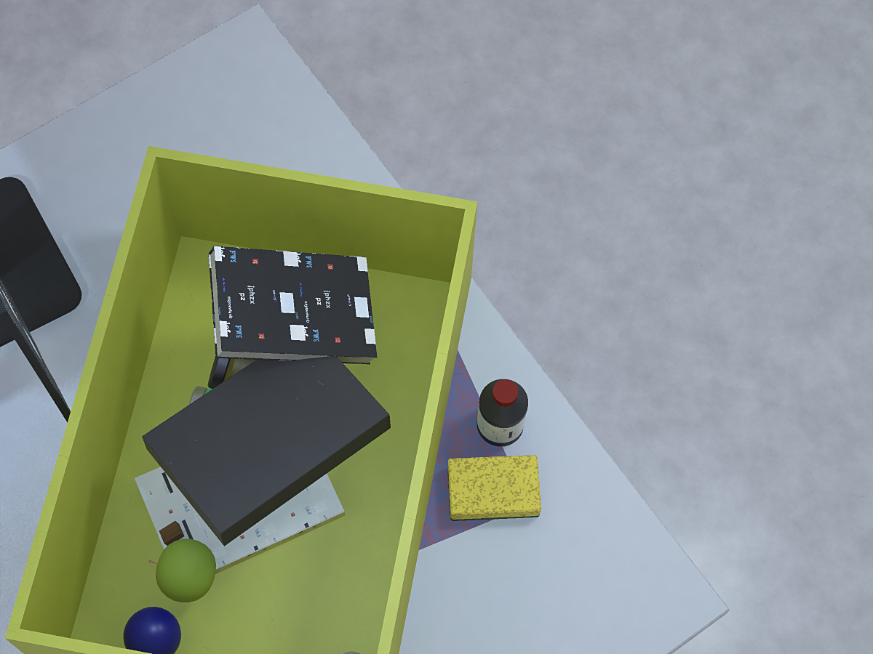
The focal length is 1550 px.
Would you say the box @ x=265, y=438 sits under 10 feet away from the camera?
yes
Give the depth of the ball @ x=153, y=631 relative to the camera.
about 5.9 feet
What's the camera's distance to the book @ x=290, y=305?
about 5.9 feet
